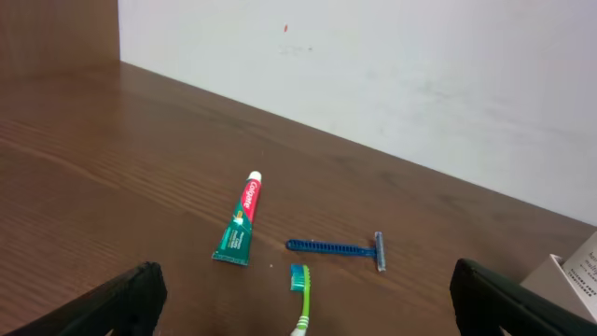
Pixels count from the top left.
Question: right or left: gripper position relative to the toothpaste tube near [230, 252] in the photo?
Answer: right

Question: Say the robot moves its gripper 0.21 meters forward in the direction it's pointing. Would the fingertips end up short of where they'd be level with the toothpaste tube near [230, 252]?
Answer: no

Question: would the gripper's fingertips end up beyond the blue ribbed handle near [295, 245] after going 0.4 meters forward?
Answer: yes

